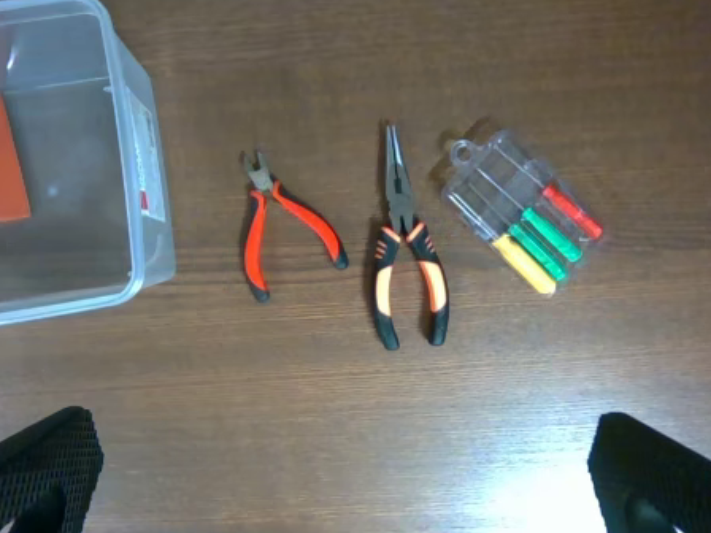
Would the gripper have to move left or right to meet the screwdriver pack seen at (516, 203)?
Right.
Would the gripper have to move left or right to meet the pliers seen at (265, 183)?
Left.
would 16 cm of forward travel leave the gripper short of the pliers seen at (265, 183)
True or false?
True.
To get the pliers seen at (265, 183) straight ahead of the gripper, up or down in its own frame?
Down.
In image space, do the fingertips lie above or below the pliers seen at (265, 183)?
Below.
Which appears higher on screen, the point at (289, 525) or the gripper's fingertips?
The gripper's fingertips.
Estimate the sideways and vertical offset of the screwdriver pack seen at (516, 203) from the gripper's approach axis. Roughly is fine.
13 cm to the right, 6 cm down.
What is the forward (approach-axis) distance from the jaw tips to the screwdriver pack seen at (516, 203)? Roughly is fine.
30 cm.
